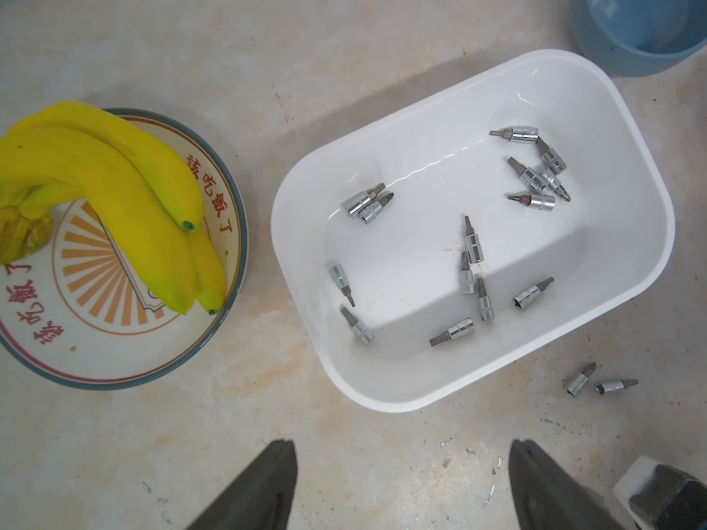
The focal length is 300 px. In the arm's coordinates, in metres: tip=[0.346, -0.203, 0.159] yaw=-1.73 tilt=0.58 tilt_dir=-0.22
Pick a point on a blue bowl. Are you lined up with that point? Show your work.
Blue bowl: at (664, 30)
Going straight down, the gripper lands at: (383, 364)
Error right in the image: about 0.232 m
Error up in the image: about 0.255 m
Image right, in the arm's axes = (cos(yaw), sin(yaw)) = (cos(-1.73), sin(-1.73)) = (-0.159, -0.987)
Image up, in the arm's axes = (-sin(yaw), cos(yaw)) = (0.987, -0.159)
Move = error right * image right + error up * image up = 0.232 * (-0.159, -0.987) + 0.255 * (0.987, -0.159) = (0.215, -0.270) m
Target = tip + move = (0.346, -0.203) + (0.215, -0.270) = (0.561, -0.473) m
Distance to move = sqrt(0.215^2 + (-0.270)^2) = 0.345 m
Lined up (within 0.02 m)? 0.345 >= 0.02, so no
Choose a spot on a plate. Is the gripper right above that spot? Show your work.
Plate: at (600, 244)
Going straight down, the gripper lands at: (383, 364)
Error right in the image: about 0.170 m
Error up in the image: about 0.088 m
Image right, in the arm's axes = (cos(yaw), sin(yaw)) = (cos(-1.73), sin(-1.73)) = (-0.159, -0.987)
Image up, in the arm's axes = (-sin(yaw), cos(yaw)) = (0.987, -0.159)
Move = error right * image right + error up * image up = 0.170 * (-0.159, -0.987) + 0.088 * (0.987, -0.159) = (0.060, -0.182) m
Target = tip + move = (0.346, -0.203) + (0.060, -0.182) = (0.406, -0.385) m
Distance to move = sqrt(0.060^2 + (-0.182)^2) = 0.192 m
Lined up (within 0.02 m)? 0.192 >= 0.02, so no
